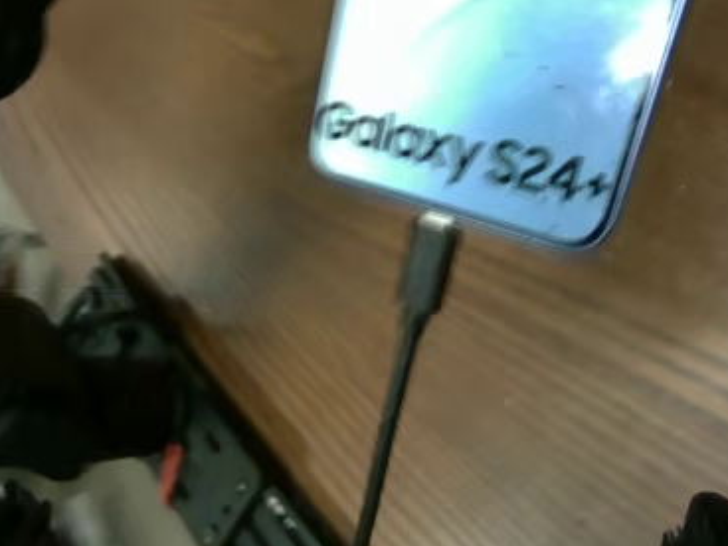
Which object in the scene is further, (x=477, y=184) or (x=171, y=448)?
(x=171, y=448)

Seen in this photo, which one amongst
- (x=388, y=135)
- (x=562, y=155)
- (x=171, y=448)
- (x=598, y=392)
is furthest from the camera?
(x=171, y=448)

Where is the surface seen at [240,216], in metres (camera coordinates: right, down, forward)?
(-0.085, -0.039, 0.446)

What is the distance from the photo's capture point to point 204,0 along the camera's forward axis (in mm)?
514

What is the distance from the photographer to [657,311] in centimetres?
27.5

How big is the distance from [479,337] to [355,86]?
0.202 meters

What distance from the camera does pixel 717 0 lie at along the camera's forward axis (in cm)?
28.3

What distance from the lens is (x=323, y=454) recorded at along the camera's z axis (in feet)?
1.214

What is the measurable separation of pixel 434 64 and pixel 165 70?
45.1 cm

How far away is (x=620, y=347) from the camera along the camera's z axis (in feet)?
0.925

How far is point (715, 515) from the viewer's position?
85mm

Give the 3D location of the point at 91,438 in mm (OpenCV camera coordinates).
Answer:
(-146, 89, 345)

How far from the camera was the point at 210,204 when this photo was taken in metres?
0.467

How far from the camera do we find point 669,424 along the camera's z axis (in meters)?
0.265

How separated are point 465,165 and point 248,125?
349 mm

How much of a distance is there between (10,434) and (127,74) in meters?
0.359

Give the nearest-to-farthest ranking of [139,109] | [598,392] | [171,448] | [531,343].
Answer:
[598,392] → [531,343] → [171,448] → [139,109]

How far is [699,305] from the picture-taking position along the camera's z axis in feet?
0.872

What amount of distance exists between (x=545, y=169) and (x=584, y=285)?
7.40 inches

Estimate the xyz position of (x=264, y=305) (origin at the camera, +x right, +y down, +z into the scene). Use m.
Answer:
(-0.064, 0.021, 0.417)

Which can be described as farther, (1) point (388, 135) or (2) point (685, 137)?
(2) point (685, 137)

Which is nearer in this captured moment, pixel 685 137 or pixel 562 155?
pixel 562 155

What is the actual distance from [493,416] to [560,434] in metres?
0.034
